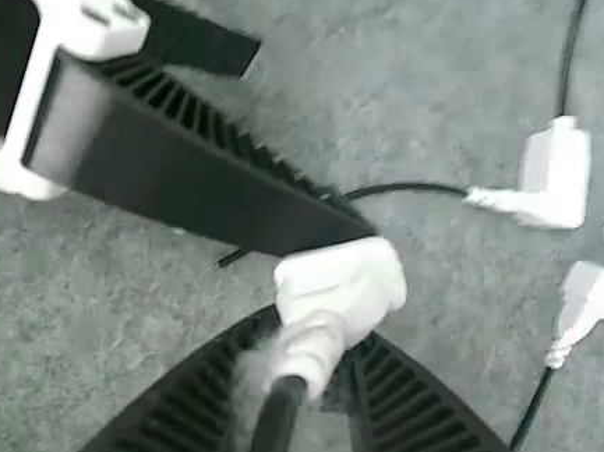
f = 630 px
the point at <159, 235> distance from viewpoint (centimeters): 28
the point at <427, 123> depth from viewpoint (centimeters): 31
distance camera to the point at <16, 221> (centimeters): 26
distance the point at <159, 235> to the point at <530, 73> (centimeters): 21
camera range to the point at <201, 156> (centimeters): 13
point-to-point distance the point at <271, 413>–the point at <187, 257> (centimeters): 19
